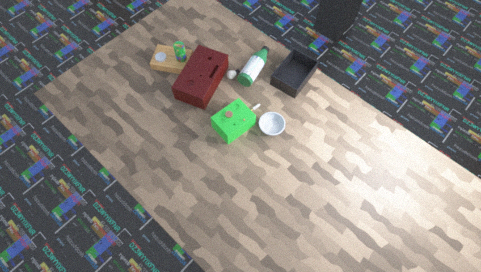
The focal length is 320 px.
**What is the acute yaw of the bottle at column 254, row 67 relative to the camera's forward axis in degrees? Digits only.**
29

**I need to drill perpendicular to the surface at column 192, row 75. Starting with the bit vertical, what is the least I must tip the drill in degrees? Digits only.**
0

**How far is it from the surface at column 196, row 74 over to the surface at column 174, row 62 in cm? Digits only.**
13.1

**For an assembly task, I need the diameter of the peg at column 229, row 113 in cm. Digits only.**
2.4

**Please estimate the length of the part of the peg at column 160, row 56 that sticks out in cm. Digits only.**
1.0

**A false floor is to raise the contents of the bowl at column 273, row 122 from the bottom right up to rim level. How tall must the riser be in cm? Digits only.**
2.3

